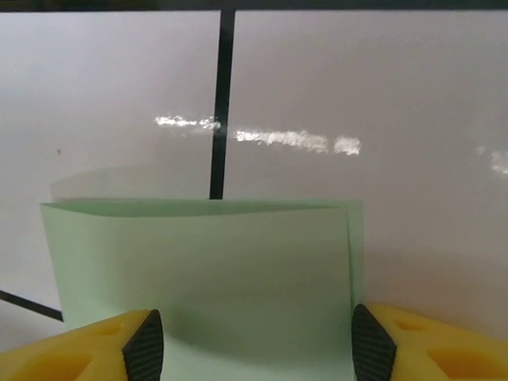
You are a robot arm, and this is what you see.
Seen from the camera, the paper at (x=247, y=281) lies at a depth of 10 centimetres.
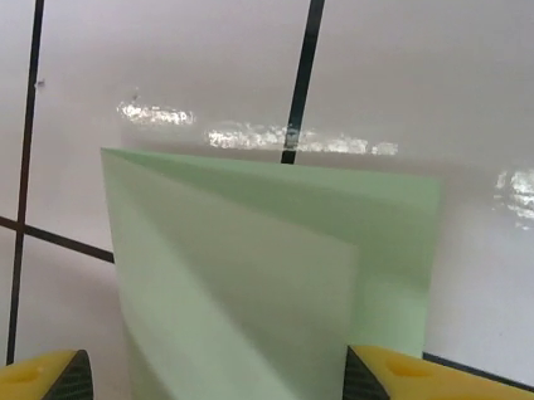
Seen from the camera, the green paper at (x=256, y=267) lies at a depth of 16 centimetres.
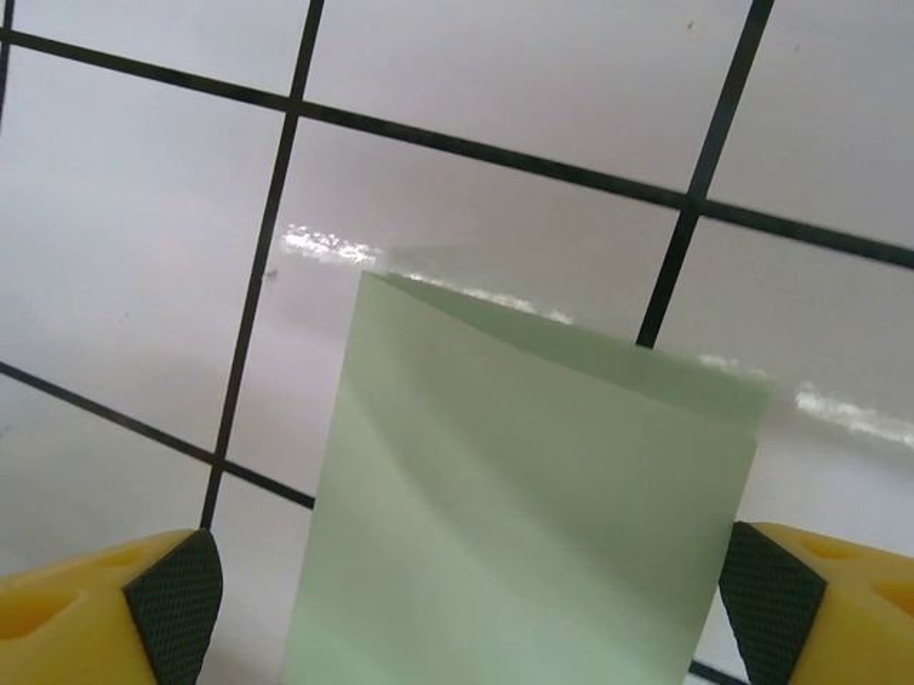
Seen from the camera, the green paper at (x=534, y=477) lies at a depth of 14 centimetres.
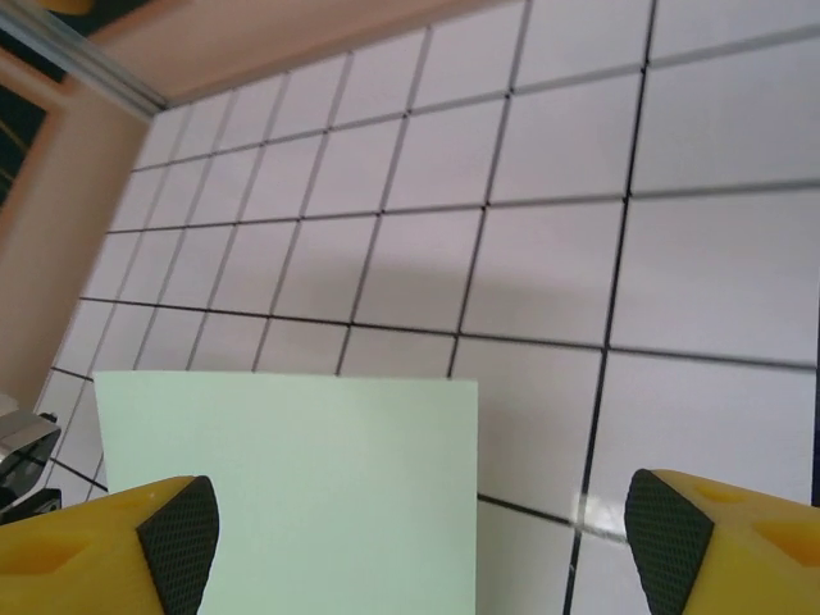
Seen from the camera, the pale green paper sheet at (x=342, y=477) lies at a depth of 24 centimetres.
